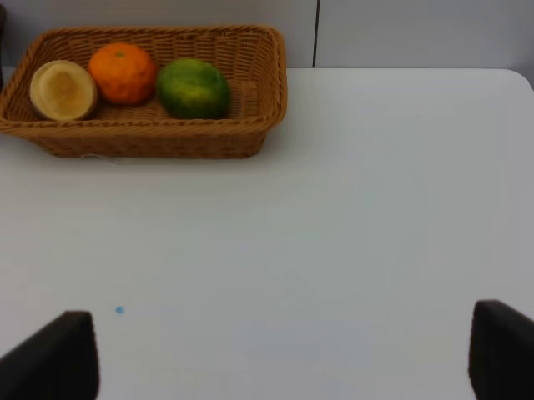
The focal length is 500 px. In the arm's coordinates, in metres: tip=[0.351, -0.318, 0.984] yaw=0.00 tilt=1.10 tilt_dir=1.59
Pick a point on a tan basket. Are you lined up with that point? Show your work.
Tan basket: pixel (150, 137)
Spot straight below the gripper: below the image
Error right in the image ≈ -0.126 m
Error up in the image ≈ 0.322 m
Image right, in the arm's axes = (cos(yaw), sin(yaw)) = (cos(0.00), sin(0.00)) = (1.000, 0.000)
Image up, in the arm's axes = (-sin(yaw), cos(yaw)) = (0.000, 1.000)
Move = error right × image right + error up × image up = -0.126 × (1.000, 0.000) + 0.322 × (0.000, 1.000) = (-0.126, 0.322) m
Goal = tip + move = (0.351, -0.318) + (-0.126, 0.322) = (0.225, 0.004) m
Length of the move = √((-0.126)² + 0.322²) = 0.346 m
Lined up (within 0.02 m)? 0.346 ≥ 0.02, so no
